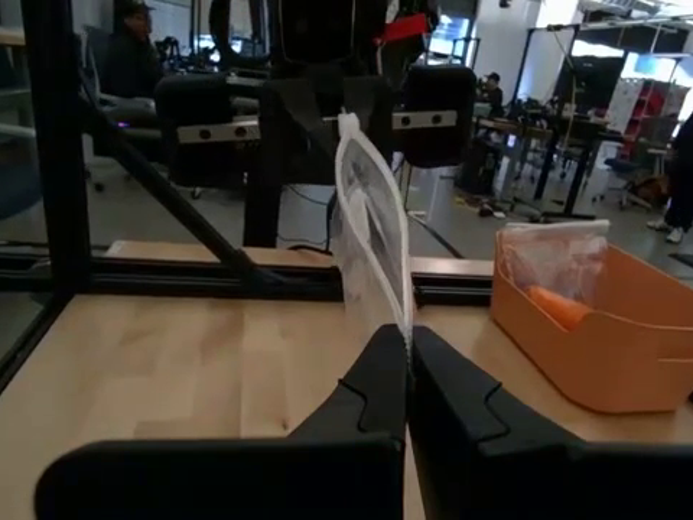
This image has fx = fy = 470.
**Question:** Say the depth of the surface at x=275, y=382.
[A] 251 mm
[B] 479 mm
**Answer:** B

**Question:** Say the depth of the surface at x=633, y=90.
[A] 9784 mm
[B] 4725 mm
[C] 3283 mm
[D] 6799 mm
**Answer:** B

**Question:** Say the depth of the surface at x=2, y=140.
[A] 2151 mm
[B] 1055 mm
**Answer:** A

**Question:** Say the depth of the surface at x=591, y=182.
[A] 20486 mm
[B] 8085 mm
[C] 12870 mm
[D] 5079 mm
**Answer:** D

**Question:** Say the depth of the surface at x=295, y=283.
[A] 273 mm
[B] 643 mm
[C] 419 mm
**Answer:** B

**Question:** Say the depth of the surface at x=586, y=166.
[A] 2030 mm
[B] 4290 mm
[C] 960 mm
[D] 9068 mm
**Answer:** B

